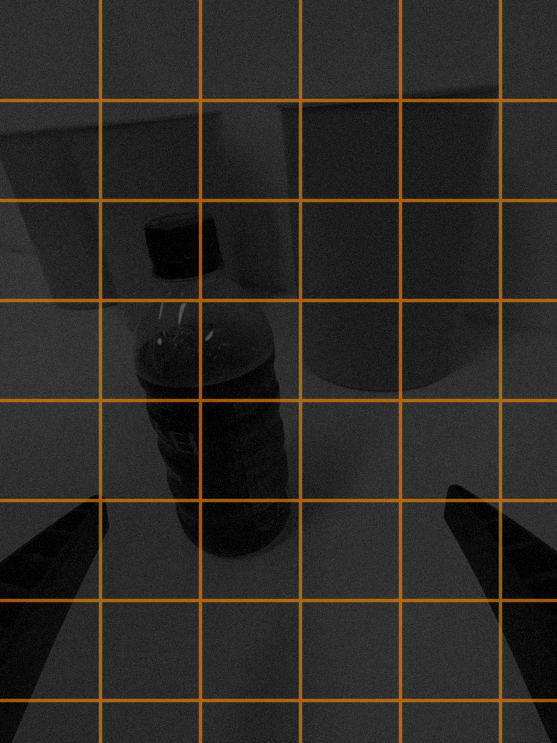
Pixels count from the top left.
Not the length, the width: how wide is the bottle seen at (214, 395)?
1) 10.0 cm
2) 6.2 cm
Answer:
2
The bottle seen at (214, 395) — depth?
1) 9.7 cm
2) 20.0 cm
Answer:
2
